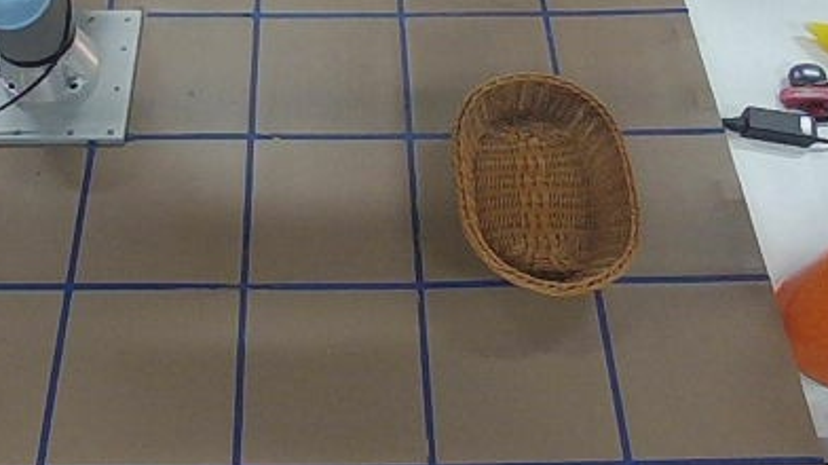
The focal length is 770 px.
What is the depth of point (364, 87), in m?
1.229
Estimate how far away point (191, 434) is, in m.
0.969
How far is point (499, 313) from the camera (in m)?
1.043
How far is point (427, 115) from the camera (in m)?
1.202
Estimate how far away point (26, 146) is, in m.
1.179
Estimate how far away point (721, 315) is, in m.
1.036
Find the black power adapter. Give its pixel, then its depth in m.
(757, 119), 1.258 m
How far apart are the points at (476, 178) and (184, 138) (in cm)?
44.2
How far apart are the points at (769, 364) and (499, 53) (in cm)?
58.9
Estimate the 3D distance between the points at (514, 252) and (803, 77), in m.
0.651
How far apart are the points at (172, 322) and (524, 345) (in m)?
0.470
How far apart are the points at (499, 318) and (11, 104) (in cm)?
78.3
